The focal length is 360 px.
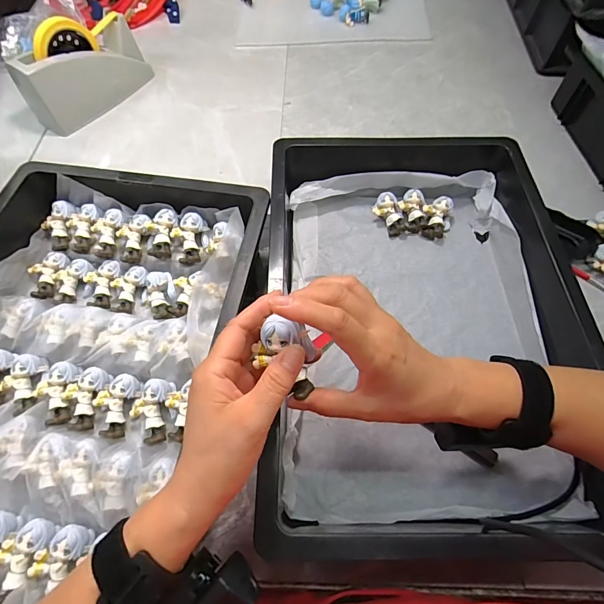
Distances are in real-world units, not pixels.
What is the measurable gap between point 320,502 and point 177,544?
0.167 meters

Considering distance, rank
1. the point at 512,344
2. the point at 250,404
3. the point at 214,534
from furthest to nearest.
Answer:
the point at 512,344, the point at 214,534, the point at 250,404

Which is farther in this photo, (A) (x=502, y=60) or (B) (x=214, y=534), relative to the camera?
(A) (x=502, y=60)

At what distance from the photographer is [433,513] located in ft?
1.064

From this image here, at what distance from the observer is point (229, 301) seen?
345 mm

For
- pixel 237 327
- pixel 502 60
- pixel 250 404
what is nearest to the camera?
pixel 250 404

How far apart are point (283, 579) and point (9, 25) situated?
94.6cm

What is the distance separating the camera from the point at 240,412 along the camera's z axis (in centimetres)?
21.2

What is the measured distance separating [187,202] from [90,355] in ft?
0.687

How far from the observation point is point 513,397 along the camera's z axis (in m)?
0.256

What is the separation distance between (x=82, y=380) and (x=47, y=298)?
127 mm

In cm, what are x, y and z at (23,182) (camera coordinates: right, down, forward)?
(-32.0, -13.7, 41.6)

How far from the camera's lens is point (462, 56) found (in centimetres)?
65.2

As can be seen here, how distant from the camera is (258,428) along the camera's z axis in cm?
21.2

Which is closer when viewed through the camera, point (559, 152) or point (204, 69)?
point (559, 152)

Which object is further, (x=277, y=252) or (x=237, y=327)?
(x=277, y=252)

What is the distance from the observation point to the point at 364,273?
46.5 centimetres

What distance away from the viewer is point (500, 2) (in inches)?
28.70

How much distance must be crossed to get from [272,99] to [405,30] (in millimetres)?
311

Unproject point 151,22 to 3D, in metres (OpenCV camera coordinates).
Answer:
(-0.298, -0.554, 0.719)

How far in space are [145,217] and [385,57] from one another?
0.535 m

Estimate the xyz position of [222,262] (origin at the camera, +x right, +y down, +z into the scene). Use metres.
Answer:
(-0.095, -0.047, 0.432)

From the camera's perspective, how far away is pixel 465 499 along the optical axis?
344 millimetres
